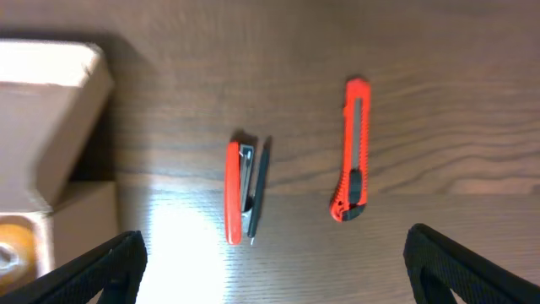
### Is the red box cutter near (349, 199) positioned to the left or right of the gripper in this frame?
My answer: right.

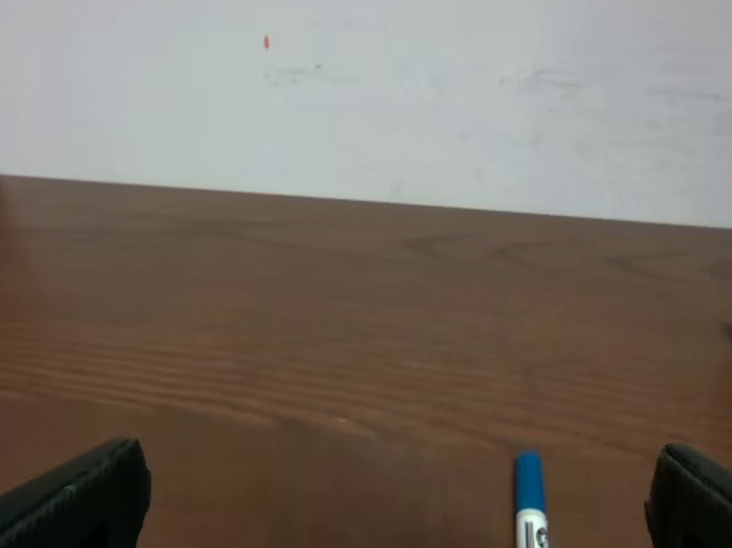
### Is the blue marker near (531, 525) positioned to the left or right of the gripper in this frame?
My answer: right.

